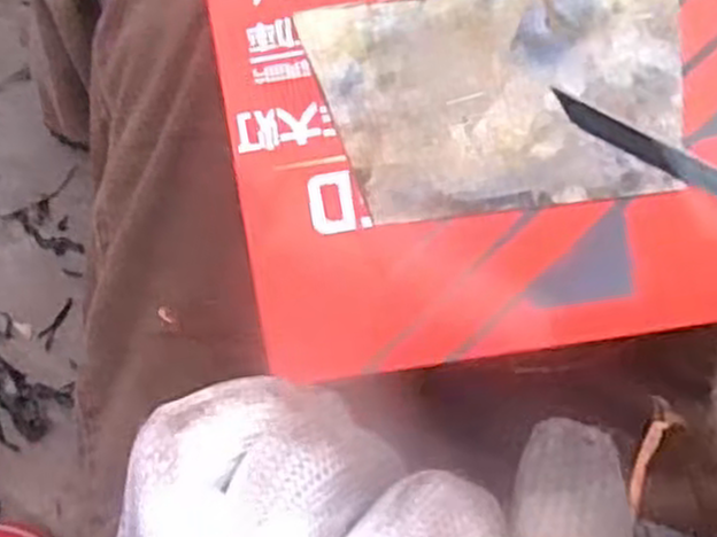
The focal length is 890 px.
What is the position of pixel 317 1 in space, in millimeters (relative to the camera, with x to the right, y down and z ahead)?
(-13, -87, 285)

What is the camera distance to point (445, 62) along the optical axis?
0.973ft

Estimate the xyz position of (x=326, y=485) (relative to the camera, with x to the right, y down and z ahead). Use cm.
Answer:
(-0.7, 3.7, 16.2)

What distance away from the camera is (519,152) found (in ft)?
1.011

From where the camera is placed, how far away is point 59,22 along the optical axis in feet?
1.237

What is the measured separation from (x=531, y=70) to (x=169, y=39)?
0.137 m

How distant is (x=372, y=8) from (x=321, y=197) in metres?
0.064

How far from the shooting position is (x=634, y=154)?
31.5 cm

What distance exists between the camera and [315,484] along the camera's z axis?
0.161 metres

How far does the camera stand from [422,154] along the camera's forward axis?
0.994 feet

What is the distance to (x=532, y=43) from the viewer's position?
0.299 metres

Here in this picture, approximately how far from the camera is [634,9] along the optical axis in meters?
0.301

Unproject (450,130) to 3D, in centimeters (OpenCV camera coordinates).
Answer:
(2.9, -4.7, 30.2)

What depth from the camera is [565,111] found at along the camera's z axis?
0.307 meters
